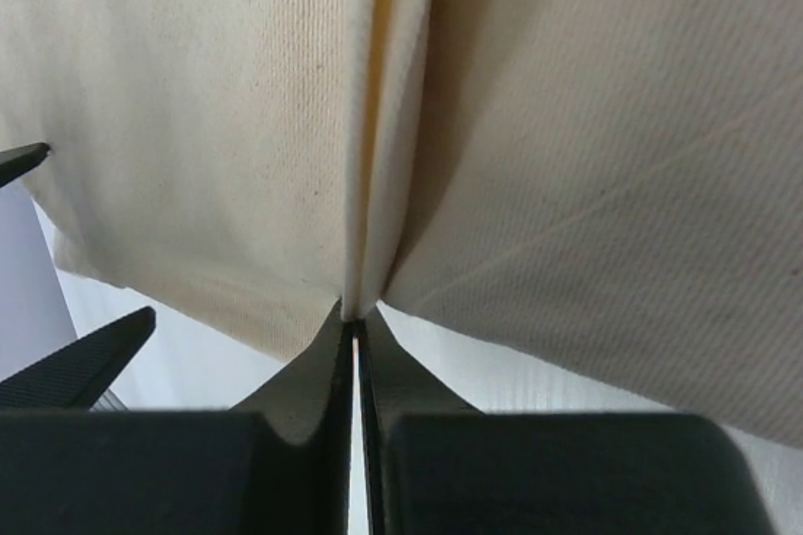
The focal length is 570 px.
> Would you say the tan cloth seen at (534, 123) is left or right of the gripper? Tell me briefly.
From what I can see, right.
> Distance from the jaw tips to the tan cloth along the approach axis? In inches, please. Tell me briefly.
Still 0.3 inches.
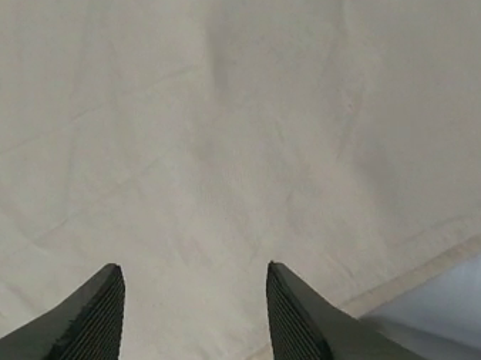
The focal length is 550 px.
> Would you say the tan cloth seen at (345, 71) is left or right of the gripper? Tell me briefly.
From what I can see, right.
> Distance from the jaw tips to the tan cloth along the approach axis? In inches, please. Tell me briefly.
Still 4.4 inches.
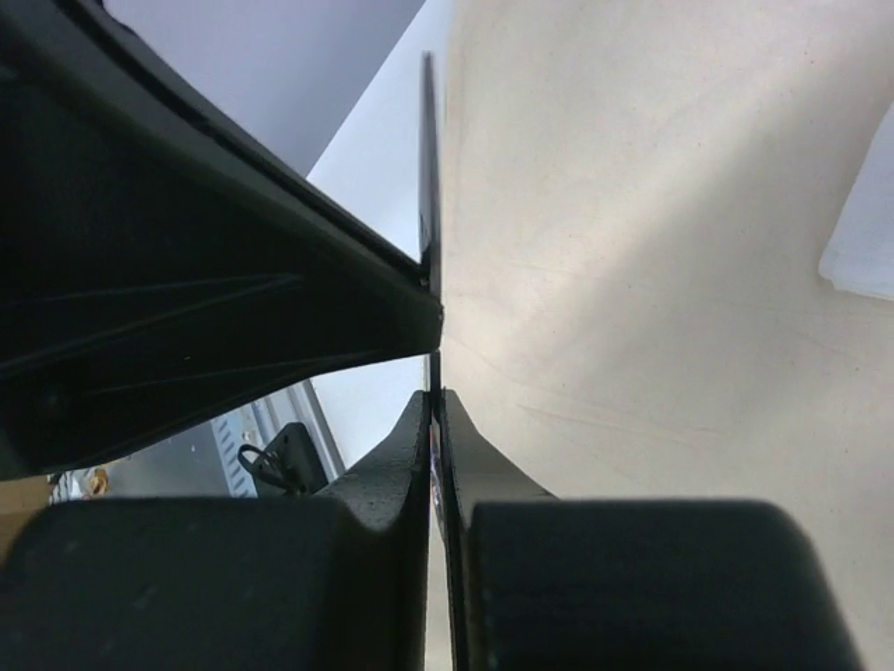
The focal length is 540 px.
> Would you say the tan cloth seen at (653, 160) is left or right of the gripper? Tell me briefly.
From what I can see, right.
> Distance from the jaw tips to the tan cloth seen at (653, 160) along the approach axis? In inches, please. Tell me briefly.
Still 5.3 inches.
